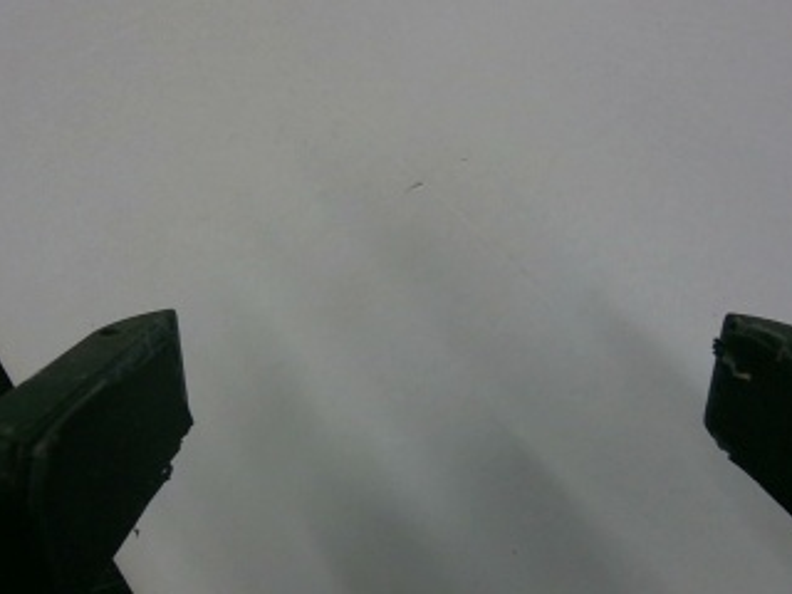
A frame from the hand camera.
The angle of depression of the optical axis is 65°.
